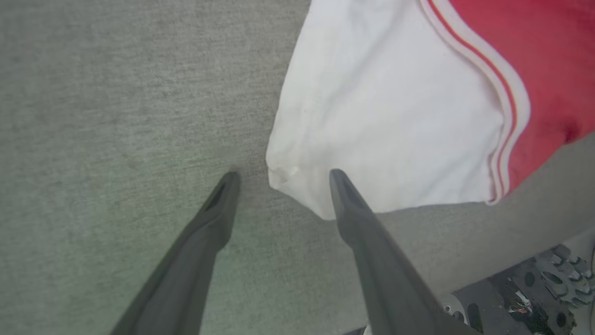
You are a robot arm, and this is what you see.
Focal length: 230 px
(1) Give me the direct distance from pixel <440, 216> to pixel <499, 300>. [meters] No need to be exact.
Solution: The distance is about 0.43 m.
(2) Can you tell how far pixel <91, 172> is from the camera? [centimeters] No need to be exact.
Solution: Close to 10 cm.
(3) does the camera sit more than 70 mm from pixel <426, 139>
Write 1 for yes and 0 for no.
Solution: 1
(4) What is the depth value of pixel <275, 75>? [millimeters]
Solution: Maybe 111 mm.
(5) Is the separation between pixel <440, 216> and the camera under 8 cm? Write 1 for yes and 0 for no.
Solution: 0
